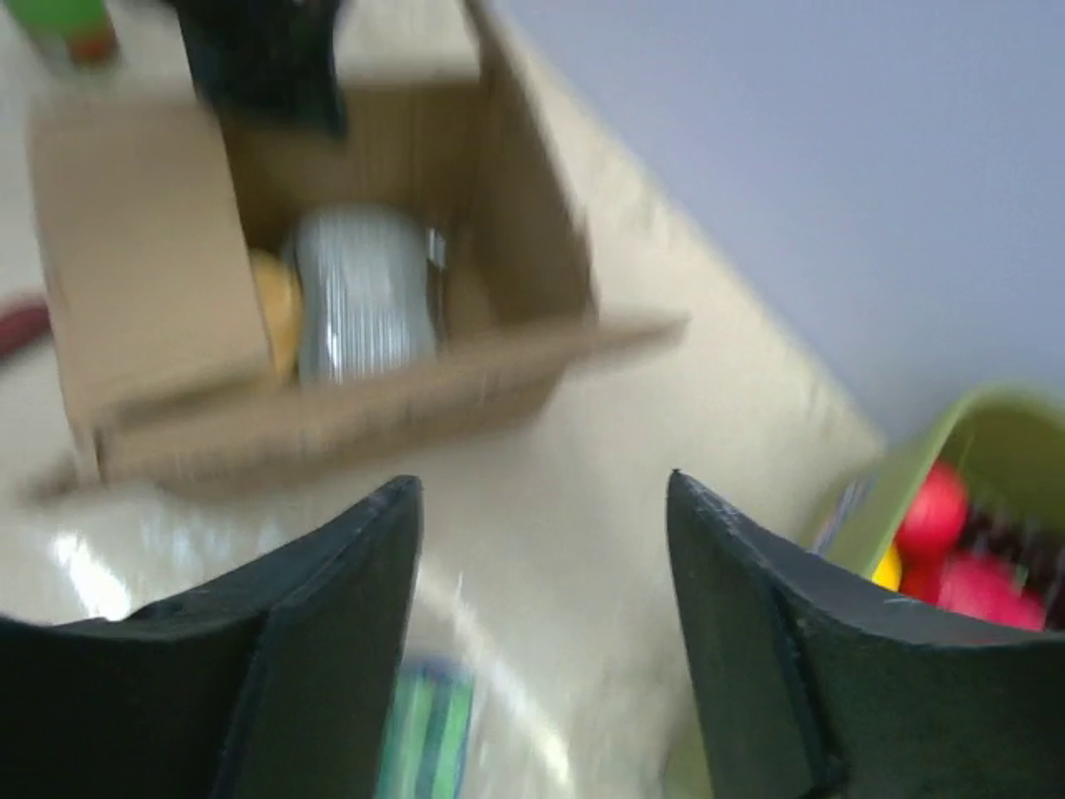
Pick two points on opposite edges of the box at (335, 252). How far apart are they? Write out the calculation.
Physical span ~ 26.6 cm
Edge pixels: (53, 328), (564, 192)
Span in pixels = sqrt((564 - 53)**2 + (328 - 192)**2) = 529 px
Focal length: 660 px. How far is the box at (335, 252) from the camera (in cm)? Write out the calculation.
Distance from the camera = focal length * physical span / span in pixels = 660 * 26.6 / 529 = 33.2 cm
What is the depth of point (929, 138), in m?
0.422
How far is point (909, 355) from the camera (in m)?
0.519
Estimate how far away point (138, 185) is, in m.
0.337
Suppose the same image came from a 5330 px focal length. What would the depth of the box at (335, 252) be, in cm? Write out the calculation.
Distance from the camera = focal length * physical span / span in pixels = 5330 * 26.6 / 529 = 268.0 cm
